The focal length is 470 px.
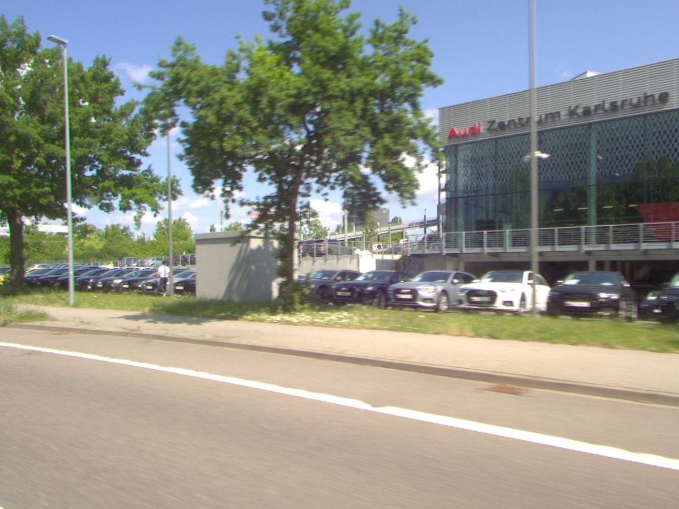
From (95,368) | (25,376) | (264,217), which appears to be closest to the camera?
(25,376)

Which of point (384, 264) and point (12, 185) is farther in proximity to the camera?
point (384, 264)

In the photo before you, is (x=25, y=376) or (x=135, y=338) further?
(x=135, y=338)

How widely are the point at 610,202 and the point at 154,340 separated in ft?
131

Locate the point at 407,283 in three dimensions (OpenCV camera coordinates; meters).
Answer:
(2.22, 0.91, 15.26)

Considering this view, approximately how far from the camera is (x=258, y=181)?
1554cm

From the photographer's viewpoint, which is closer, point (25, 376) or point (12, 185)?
point (25, 376)

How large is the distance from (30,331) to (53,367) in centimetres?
645

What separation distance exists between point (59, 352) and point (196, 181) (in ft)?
17.7

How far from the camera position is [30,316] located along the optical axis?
50.6 feet

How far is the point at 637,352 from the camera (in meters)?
7.35

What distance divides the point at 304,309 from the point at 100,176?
24.0m

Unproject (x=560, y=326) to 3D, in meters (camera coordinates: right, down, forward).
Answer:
(4.31, 1.34, 8.88)

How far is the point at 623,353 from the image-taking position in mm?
7418

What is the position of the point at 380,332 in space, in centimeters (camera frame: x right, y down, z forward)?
(92, 166, 1041)

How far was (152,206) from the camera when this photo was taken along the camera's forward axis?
2657 centimetres

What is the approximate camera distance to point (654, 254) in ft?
77.4

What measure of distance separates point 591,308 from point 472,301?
124 inches

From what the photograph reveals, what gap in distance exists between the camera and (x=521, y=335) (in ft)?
29.2

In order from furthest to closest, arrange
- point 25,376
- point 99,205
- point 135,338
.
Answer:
point 99,205 → point 135,338 → point 25,376

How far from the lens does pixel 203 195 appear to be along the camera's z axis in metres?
12.8

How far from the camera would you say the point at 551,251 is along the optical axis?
82.8 ft

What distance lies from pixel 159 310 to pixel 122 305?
2.67 m
